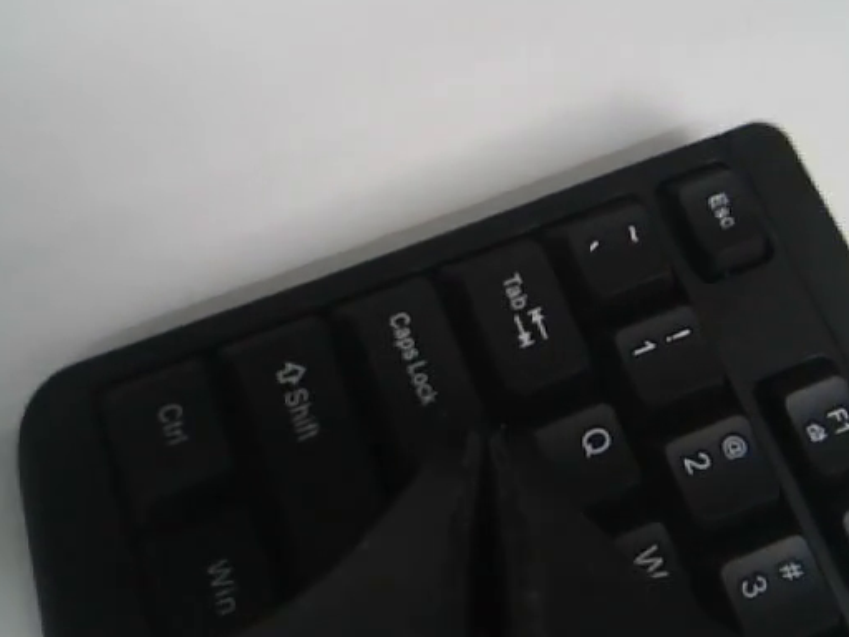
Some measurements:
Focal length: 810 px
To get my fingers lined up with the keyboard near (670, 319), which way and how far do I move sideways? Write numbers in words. Thirty millimetres right.
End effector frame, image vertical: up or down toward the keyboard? Up.
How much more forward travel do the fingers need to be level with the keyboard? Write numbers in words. Twenty-one millimetres.
